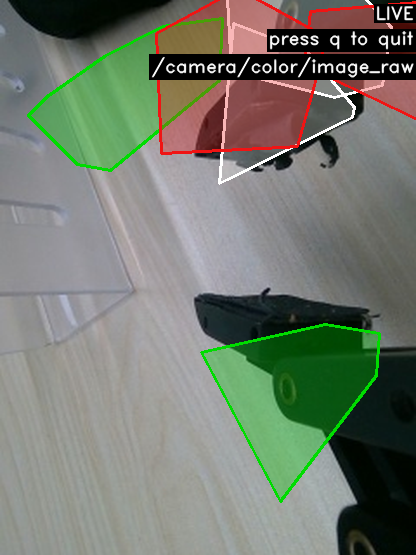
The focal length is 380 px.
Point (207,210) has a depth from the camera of 166 mm.
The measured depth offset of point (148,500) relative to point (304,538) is 38 mm.
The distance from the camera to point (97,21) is 195 mm.
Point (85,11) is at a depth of 186 mm.
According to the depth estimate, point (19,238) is 141 mm from the camera.
